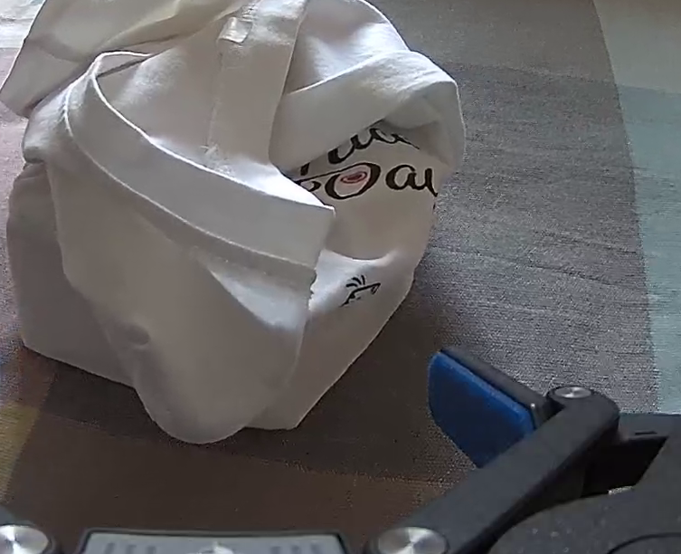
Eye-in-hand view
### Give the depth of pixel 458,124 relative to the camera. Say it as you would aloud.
Twenty-five centimetres.

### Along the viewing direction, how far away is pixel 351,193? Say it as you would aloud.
Twenty-three centimetres.

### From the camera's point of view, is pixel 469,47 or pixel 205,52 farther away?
Pixel 469,47.

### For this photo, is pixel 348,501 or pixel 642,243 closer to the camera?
Pixel 348,501.

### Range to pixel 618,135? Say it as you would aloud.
Thirty-four centimetres.

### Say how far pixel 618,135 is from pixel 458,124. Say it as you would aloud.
Fourteen centimetres.

